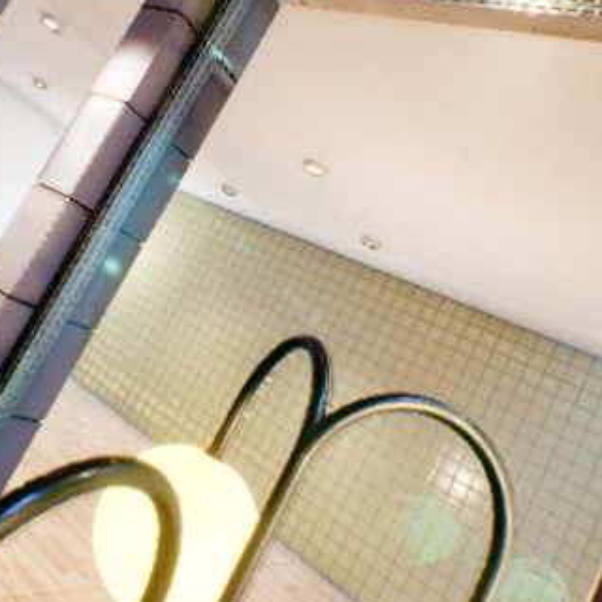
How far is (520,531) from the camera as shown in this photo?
860cm

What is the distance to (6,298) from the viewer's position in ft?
9.15

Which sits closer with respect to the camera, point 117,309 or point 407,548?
point 407,548

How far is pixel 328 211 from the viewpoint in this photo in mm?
8261

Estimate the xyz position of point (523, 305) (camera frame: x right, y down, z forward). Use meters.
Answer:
(2.72, -0.01, 8.13)

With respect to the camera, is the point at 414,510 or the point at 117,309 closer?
the point at 414,510

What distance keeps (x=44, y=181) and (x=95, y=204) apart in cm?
29

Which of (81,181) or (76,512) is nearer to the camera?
(81,181)

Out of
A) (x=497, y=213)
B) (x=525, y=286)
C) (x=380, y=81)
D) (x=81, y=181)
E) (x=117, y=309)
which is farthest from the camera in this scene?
(x=117, y=309)

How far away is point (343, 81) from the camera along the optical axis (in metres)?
4.46

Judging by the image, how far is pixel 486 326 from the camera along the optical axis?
30.9 feet

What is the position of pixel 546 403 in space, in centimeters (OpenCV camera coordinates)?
(319, 128, 889)

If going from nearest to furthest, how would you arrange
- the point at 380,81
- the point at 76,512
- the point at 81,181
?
1. the point at 81,181
2. the point at 380,81
3. the point at 76,512

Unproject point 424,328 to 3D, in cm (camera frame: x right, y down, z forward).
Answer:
(180, 34, 971)

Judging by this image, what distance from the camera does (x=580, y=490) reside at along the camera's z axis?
850 centimetres

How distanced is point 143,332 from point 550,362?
22.6 ft

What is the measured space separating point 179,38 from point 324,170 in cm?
375

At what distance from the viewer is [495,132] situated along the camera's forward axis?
422cm

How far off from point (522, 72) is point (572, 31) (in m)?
0.70

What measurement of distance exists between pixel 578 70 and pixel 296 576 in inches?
284

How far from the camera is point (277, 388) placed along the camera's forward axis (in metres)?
10.3

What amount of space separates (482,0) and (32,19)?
224 inches

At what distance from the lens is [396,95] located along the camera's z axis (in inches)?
170
